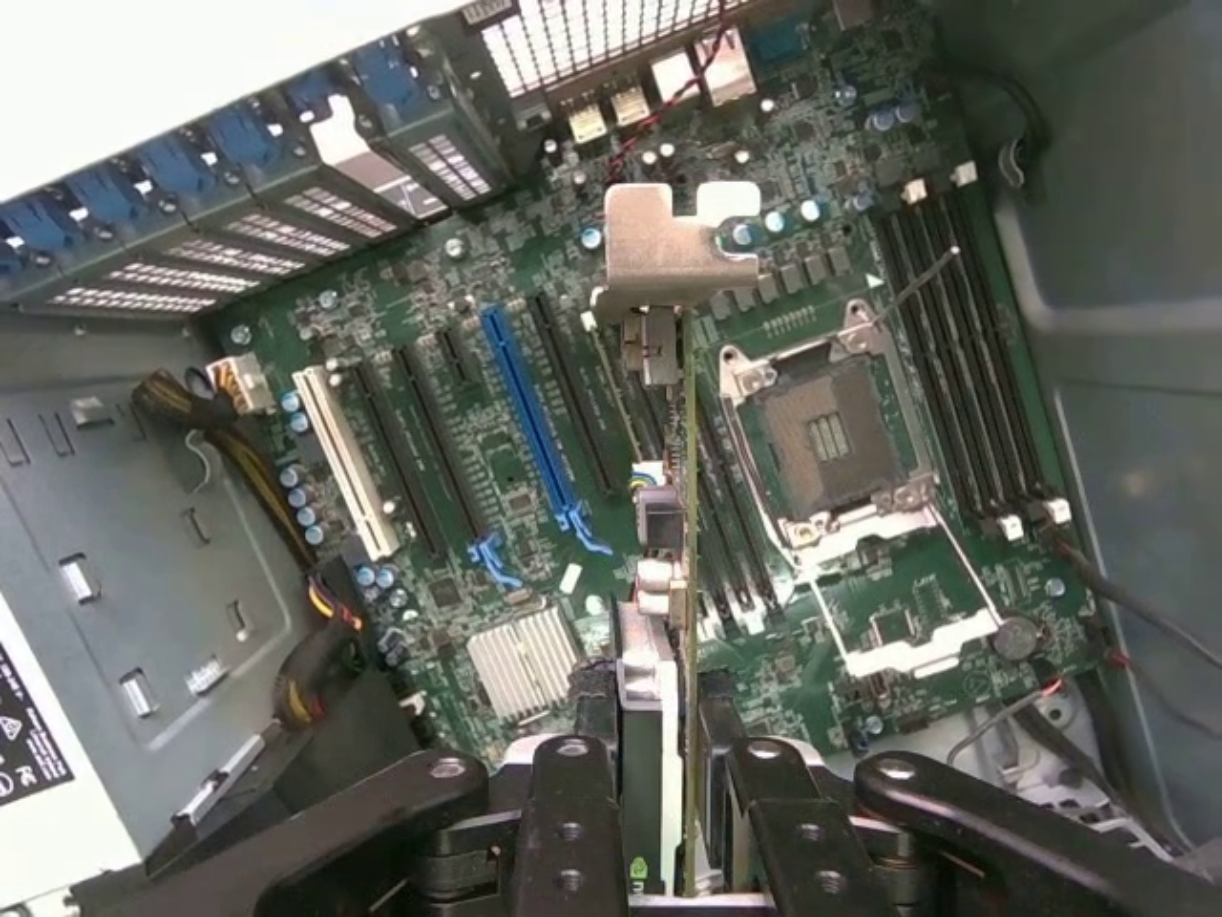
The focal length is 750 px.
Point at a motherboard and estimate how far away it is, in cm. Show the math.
Pixel: (464, 430)
Edge pixels: (347, 559), (1014, 310)
Size in the image = √((1014 - 347)² + (559 - 310)²) = 712 px
Real size ≈ 30.5 cm
Distance from the camera = focal length × real size / size in the image = 750 × 30.5 / 712 = 32.1 cm
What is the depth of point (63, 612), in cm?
20.7
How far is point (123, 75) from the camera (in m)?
0.163
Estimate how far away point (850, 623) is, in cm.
33.6
